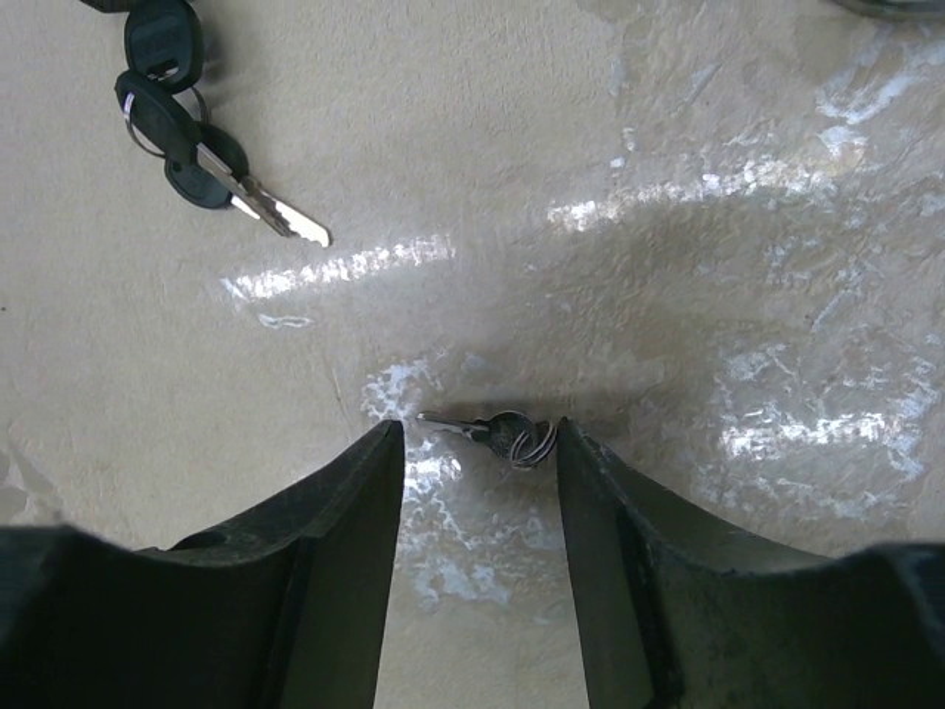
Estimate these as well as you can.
- tiny key visible: Y
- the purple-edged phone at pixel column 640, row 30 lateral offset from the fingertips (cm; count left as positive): can't see any purple-edged phone
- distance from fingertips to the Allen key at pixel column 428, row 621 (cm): not found
